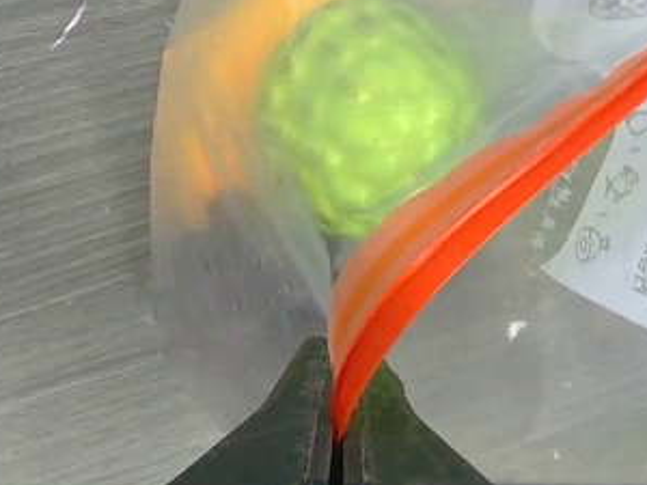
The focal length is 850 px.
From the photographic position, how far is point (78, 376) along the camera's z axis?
0.359 metres

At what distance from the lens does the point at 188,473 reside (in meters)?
0.089

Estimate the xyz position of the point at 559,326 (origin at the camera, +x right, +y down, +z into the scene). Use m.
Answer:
(0.112, 0.040, 0.397)

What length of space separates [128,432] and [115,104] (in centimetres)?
14.1

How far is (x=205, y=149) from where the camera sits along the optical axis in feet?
1.197

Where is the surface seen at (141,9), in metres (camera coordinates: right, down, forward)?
(-0.079, -0.102, 0.373)

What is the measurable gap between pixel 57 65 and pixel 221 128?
0.076 meters

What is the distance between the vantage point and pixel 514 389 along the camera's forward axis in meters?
0.391

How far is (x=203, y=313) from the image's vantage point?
0.364 m

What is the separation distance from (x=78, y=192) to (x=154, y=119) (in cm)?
4.5

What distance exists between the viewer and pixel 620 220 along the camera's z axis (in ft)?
1.330

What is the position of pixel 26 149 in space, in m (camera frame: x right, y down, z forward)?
(-0.125, -0.039, 0.361)

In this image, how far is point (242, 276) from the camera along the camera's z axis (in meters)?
0.362

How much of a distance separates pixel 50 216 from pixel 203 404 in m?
0.103

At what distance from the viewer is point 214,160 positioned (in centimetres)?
36.3

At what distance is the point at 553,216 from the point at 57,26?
239 millimetres

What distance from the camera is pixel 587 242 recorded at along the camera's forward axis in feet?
1.319
